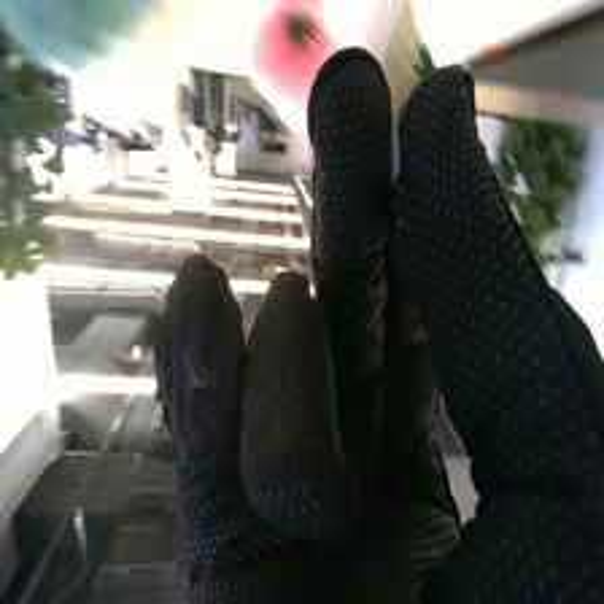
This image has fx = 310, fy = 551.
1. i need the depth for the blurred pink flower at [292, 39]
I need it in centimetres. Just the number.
14.5
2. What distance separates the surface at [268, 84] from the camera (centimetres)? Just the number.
14.9
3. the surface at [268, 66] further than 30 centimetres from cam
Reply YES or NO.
NO
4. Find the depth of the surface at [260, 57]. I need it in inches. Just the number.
5.8
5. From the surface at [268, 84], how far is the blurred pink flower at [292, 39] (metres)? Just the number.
0.017
